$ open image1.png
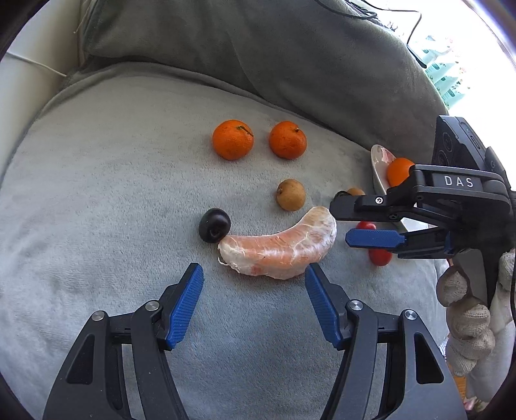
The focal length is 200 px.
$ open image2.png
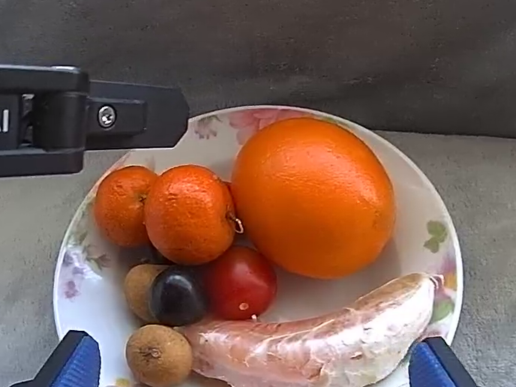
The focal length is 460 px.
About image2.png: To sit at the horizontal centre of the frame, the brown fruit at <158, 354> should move right.
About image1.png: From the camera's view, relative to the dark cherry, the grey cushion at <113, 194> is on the left.
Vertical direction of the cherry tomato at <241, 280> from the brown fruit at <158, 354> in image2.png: up
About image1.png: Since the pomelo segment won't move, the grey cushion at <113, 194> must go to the right in the image to meet it.
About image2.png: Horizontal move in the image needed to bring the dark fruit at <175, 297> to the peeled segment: right.
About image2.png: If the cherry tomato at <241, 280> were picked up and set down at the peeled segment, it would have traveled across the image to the right.
